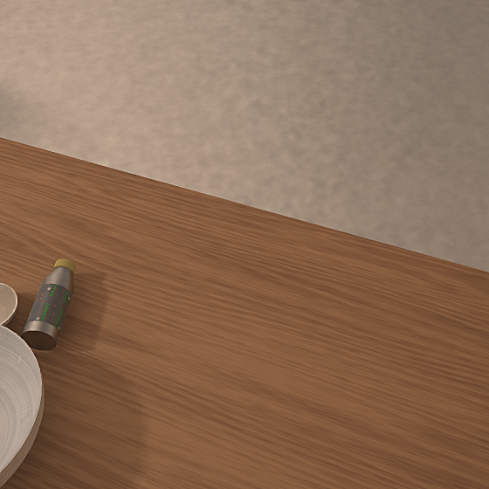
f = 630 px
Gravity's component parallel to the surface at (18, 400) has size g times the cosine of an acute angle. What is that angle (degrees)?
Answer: Around 56°
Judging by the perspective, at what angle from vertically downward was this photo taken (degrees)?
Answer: Around 44°
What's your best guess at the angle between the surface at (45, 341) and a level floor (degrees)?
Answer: Around 90°
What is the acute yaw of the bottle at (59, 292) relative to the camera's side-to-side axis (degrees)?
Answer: Around 86°
